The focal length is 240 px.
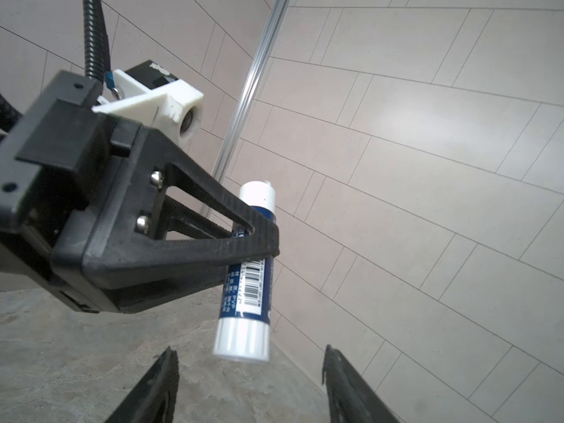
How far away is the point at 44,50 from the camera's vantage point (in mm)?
389

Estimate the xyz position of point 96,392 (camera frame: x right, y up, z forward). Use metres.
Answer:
(-0.301, -0.275, 0.328)

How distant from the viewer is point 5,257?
0.064 meters

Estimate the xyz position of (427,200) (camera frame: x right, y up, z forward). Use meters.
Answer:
(0.309, 0.019, 0.565)

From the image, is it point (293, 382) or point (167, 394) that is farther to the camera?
point (293, 382)

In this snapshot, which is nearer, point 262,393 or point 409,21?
point 262,393

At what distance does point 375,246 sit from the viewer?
601 millimetres

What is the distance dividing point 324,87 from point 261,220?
2.166 ft

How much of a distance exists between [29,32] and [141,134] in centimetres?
51.9

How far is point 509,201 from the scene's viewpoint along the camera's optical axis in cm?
51.0

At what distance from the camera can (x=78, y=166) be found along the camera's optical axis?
0.069m

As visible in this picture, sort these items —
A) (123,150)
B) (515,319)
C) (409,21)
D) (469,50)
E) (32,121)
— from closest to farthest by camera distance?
(32,121), (123,150), (515,319), (469,50), (409,21)

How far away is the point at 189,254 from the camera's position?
9.0 centimetres

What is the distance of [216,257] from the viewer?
0.320ft

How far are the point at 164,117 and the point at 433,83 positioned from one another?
61.9 centimetres

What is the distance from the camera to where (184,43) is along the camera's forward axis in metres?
0.586

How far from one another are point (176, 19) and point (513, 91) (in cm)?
70.3
